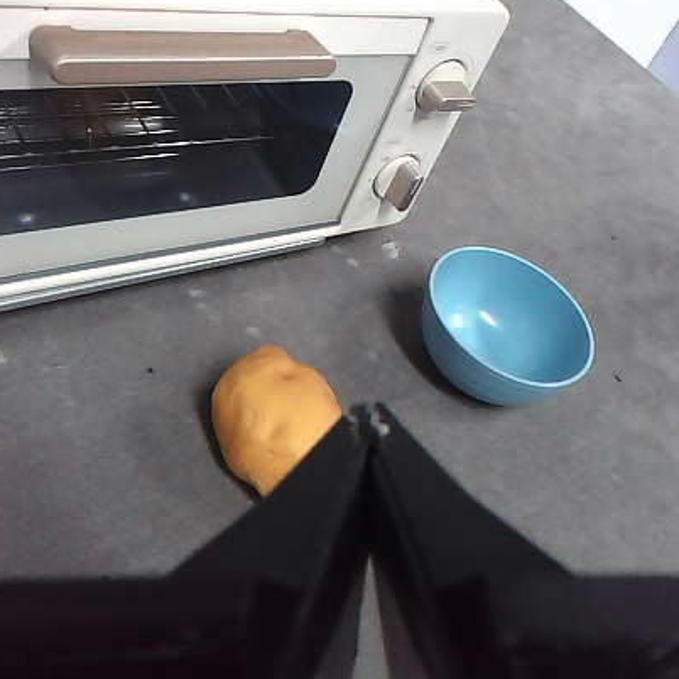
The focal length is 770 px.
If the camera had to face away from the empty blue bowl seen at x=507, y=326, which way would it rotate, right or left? Left
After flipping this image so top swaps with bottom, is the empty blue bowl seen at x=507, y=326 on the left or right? Right
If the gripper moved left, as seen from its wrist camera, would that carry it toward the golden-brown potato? Yes
